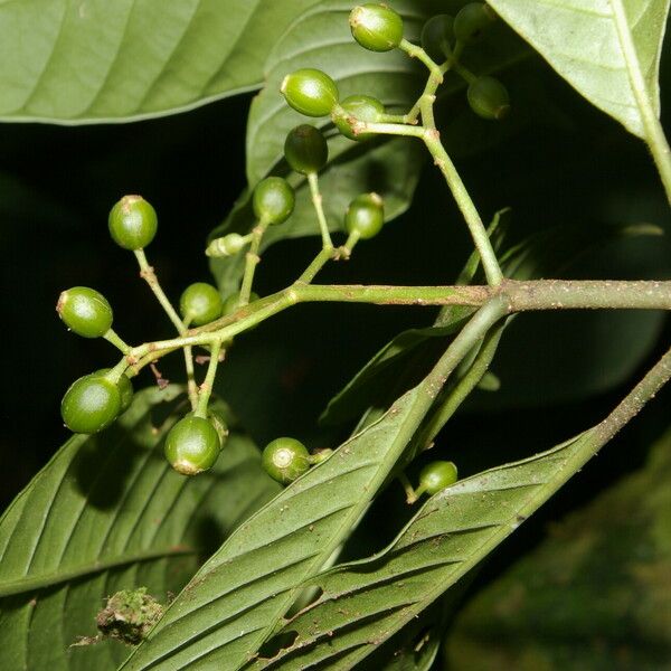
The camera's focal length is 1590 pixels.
Q1. Need the farther of the surface at (158, 91) and the green leaf at (424, 558) from the camera.
A1. the surface at (158, 91)

Q2. Would you say the surface at (355, 574) sits under 9.6 centimetres away from the camera?
A2. no

Q3. What distance is the round fruit at (91, 404) from the camera at, in cm?
A3. approx. 17.9 centimetres

Q4. Give me the depth of the surface at (266, 55). (in cm)
A4. approx. 22.5 centimetres

Q5. Estimate depth: the surface at (8, 19). (in cm)
A5. approx. 21.6 centimetres

Q6. How far is the green leaf at (424, 558) away from the surface at (266, 55), in cm?
A6. approx. 7.9 centimetres

Q7. I want to know how far the surface at (8, 19) is from the round fruit at (91, 404). (in cm)
A7. approx. 6.5 centimetres

